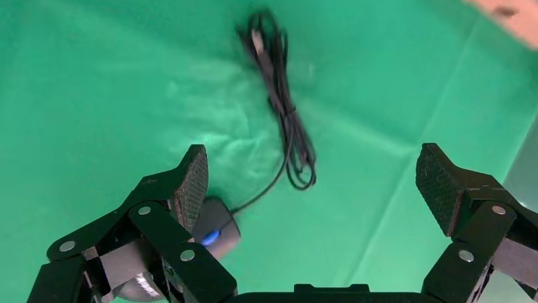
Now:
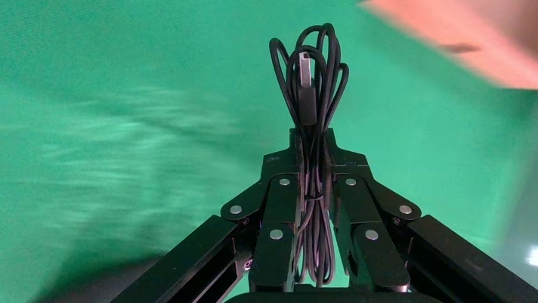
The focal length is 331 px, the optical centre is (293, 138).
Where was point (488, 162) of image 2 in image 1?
[509, 113]
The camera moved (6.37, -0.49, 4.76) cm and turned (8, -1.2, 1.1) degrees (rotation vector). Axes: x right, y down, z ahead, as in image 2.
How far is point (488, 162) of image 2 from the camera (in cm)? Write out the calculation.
In image 1: (509, 113)
Lens distortion: small
Without the rotation = (509, 113) rotated by (-8, 1.2, -1.1) degrees = (519, 155)
Parallax in x = 519 - 488 = 31 px
Pixels from centre = 519 - 293 = 226 px
Depth = (focal length * move right - pixels from centre * move ahead) / parallax = (331 * 6.37 - 226 * 4.76) / 31 = (2108.47 - 1075.76) / 31 = 1032.71 / 31 = 33.3 cm
